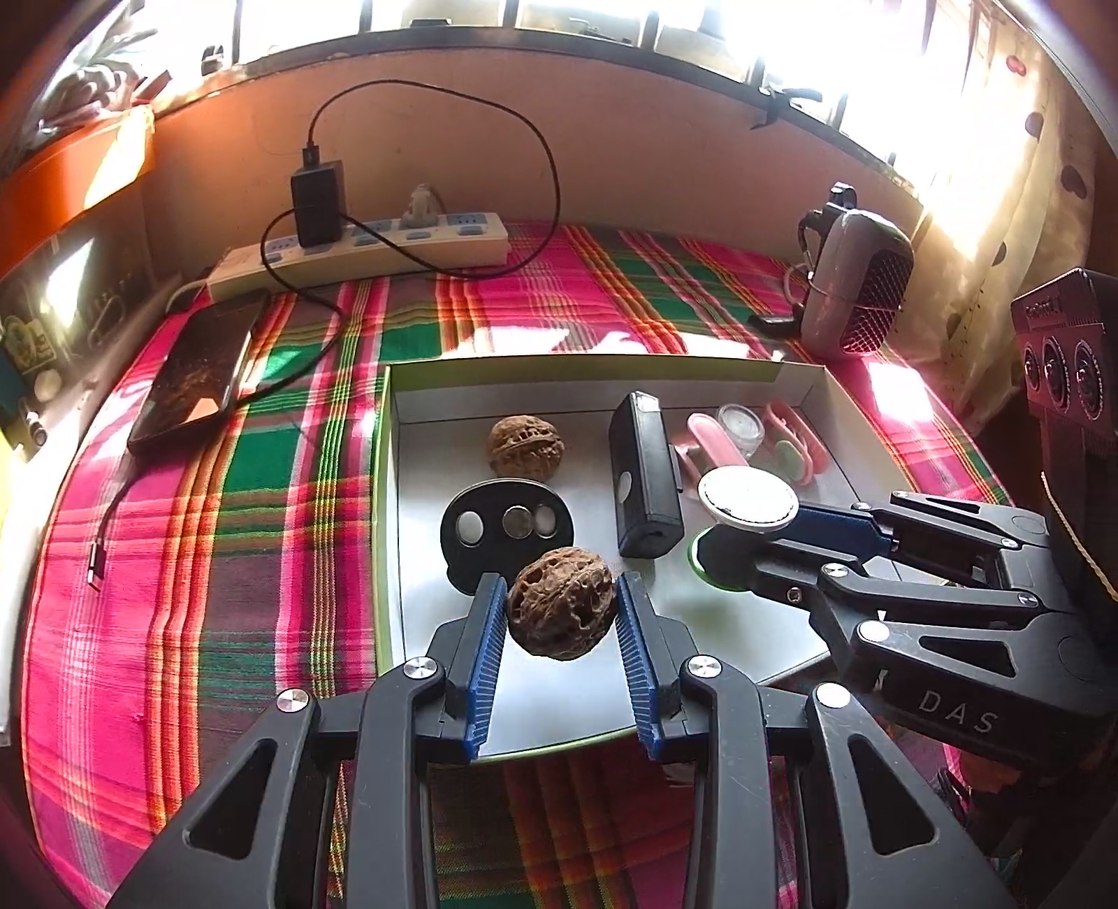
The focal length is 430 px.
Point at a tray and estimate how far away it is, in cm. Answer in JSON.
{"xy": [804, 382], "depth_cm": 22.6}
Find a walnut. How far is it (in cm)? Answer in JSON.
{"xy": [561, 603], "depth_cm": 10.4}
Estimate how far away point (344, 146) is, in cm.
28.4
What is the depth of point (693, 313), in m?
0.31
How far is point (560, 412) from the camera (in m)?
0.20
